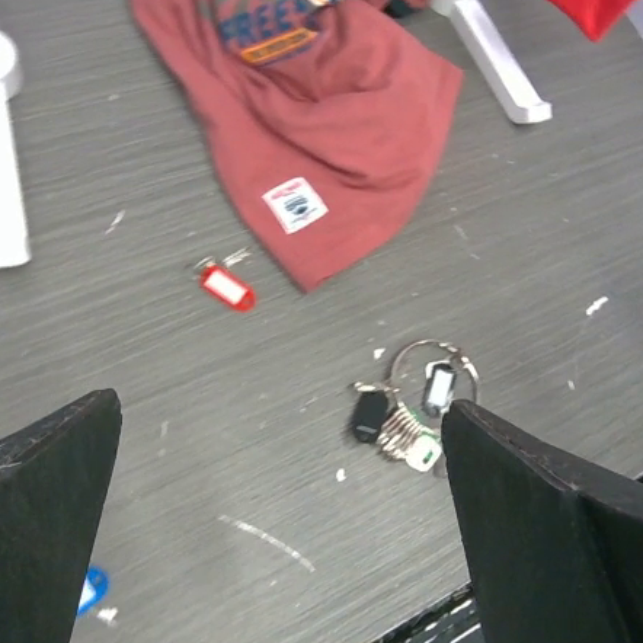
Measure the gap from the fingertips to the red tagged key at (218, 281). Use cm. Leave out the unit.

32.2

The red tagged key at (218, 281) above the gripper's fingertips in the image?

yes

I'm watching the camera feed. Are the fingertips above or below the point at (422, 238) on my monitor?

below

